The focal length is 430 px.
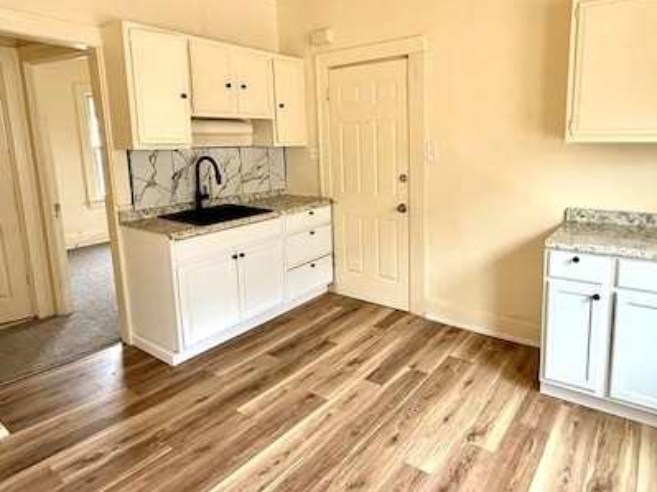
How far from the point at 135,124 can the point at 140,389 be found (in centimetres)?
159

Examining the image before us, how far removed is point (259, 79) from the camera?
11.1 feet

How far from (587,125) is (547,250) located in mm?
707

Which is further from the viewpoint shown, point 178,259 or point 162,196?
point 162,196

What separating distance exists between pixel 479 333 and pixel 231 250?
1865 millimetres

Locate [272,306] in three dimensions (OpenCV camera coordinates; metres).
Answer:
(-0.40, 0.45, 3.49)

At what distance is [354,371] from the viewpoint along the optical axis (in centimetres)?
278

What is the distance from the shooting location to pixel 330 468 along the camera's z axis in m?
2.04

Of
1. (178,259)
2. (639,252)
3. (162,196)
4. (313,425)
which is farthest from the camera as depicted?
(162,196)

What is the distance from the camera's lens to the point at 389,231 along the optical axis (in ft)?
11.4

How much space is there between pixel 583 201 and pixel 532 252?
467 mm

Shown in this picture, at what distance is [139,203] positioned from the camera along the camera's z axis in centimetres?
320

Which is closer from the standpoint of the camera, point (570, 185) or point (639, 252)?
point (639, 252)

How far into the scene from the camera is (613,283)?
1.98 meters

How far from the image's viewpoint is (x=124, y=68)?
2.73 metres

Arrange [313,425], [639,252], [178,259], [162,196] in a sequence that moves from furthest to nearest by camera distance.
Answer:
1. [162,196]
2. [178,259]
3. [313,425]
4. [639,252]

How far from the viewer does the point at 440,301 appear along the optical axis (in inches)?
130

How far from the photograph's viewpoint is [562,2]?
230 centimetres

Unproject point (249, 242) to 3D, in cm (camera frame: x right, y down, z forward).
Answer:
(-54, -4, 321)

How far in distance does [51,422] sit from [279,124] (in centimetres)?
239

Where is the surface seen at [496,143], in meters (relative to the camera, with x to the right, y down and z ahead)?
(1.14, -0.69, 2.74)

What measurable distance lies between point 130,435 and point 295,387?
836mm
